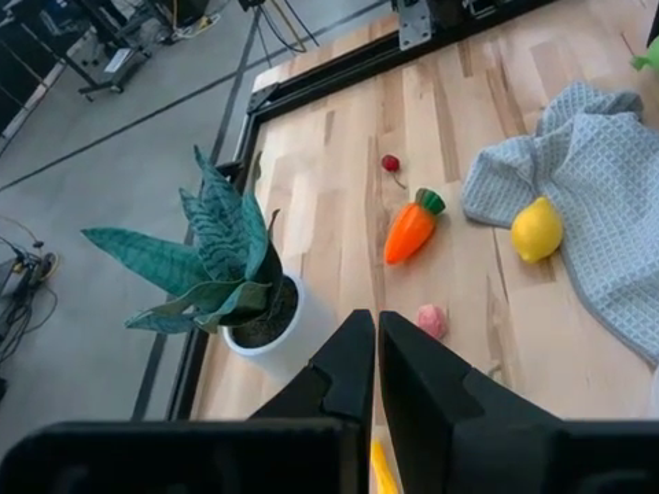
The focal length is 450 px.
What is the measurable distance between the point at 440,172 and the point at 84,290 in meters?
2.371

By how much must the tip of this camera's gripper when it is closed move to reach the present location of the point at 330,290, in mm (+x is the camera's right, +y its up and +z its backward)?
(-10, -30, -409)

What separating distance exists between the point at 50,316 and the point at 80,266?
0.309 meters

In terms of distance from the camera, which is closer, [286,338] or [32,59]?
[286,338]

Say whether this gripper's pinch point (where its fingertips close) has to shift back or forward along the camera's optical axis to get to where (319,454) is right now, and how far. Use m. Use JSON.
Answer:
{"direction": "back", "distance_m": 0.074}

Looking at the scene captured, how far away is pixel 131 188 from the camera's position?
274.1 centimetres

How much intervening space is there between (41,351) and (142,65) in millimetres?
2864

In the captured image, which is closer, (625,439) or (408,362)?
(625,439)

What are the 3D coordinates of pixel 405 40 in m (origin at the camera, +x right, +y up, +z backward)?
(0.120, 0.324, -0.697)

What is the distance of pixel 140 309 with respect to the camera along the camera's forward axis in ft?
6.757

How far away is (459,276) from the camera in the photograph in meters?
0.447

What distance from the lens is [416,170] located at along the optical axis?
558mm

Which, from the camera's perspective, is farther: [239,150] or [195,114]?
[195,114]

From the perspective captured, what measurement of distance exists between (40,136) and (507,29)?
472.4 centimetres

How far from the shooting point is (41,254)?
2813 millimetres

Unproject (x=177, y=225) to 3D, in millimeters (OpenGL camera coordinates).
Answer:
(-770, 108, -2272)

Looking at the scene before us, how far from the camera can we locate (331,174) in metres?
0.635

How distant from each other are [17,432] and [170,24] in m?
3.301

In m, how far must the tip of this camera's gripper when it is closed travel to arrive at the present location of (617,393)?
0.313

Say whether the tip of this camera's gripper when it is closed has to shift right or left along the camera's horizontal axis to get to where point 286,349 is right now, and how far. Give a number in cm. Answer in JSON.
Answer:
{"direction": "left", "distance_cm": 5.3}

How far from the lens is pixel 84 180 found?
3181 millimetres

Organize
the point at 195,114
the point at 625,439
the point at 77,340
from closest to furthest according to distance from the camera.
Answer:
the point at 625,439, the point at 77,340, the point at 195,114

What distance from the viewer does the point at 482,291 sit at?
42.7cm

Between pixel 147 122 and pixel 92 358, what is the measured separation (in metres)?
1.882

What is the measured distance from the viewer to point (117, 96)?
390.3 cm

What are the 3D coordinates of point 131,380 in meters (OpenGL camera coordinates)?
(-0.814, -0.550, -1.824)

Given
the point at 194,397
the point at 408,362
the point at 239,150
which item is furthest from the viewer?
the point at 239,150
